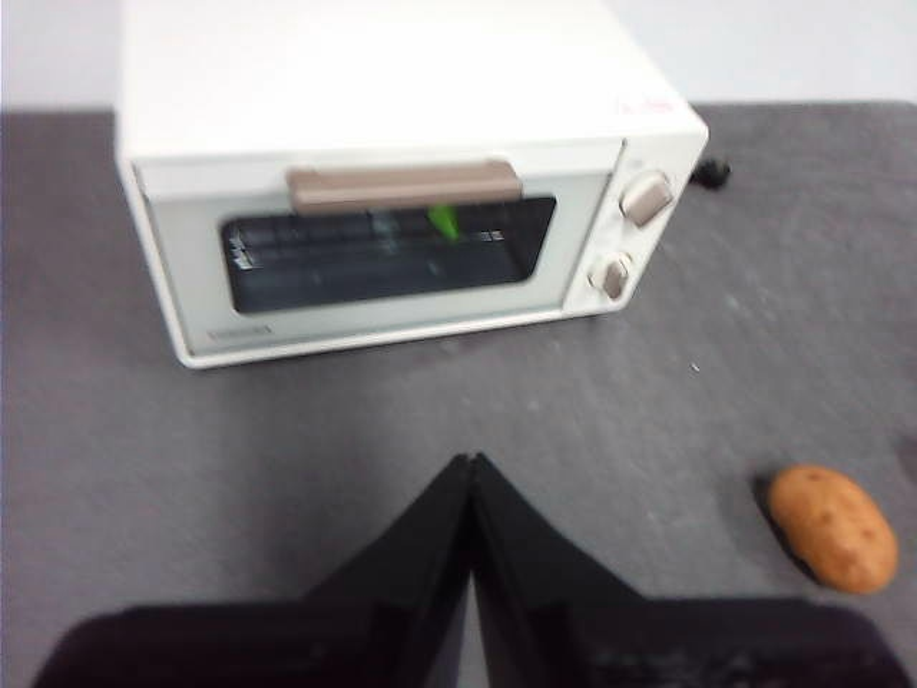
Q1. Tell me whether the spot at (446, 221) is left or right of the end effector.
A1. left

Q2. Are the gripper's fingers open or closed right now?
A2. They look closed.

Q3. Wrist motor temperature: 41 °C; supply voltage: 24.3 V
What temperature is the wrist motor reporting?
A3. 41 °C

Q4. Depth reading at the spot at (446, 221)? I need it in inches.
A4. 17.8 inches

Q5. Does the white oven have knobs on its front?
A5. Yes, there are two knobs on the right side of its front.

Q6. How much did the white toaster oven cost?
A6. Can't tell from the photo.

